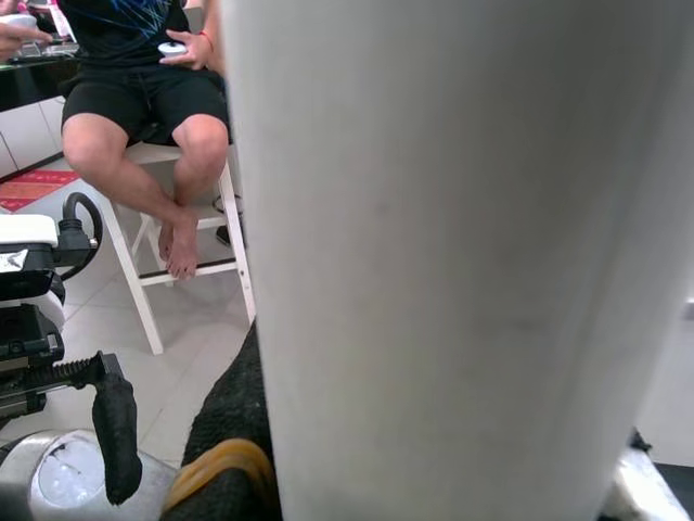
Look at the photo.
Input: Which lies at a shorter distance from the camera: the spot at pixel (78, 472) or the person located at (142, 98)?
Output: spot at pixel (78, 472)
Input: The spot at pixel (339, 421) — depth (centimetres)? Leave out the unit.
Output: 6.3
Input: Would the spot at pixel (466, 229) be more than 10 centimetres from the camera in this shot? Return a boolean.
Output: false
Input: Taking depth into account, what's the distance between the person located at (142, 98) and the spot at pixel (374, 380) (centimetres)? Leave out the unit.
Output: 122.1
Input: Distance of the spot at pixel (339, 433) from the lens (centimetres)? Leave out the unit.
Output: 6.4
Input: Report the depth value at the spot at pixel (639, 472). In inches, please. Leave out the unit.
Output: 2.7
